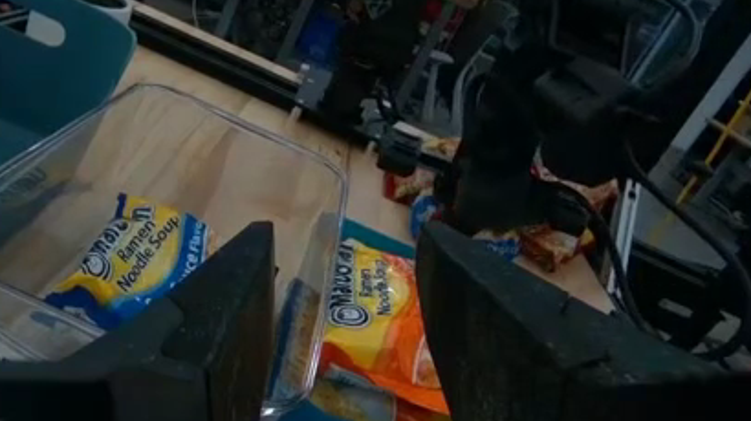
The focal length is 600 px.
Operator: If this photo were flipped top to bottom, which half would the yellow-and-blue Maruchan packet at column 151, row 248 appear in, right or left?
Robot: Left
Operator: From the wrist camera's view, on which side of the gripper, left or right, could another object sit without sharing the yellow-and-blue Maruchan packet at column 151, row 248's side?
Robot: Right
